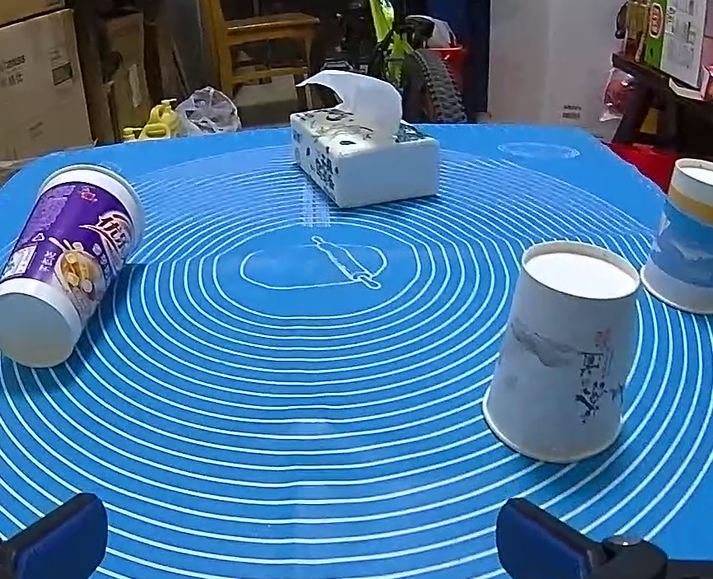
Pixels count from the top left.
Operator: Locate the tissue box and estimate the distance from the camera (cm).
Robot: 367,159, 47 cm
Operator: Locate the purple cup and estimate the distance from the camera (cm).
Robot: 67,266, 31 cm
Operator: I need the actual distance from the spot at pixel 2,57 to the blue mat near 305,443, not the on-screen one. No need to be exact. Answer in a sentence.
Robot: The spot at pixel 2,57 and the blue mat near 305,443 are 106 cm apart.
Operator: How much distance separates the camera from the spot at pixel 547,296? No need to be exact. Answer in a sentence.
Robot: The estimated depth of the spot at pixel 547,296 from the camera is 23 cm.
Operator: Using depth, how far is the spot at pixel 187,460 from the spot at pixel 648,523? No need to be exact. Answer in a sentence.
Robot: The direct distance between the spot at pixel 187,460 and the spot at pixel 648,523 works out to 20 cm.
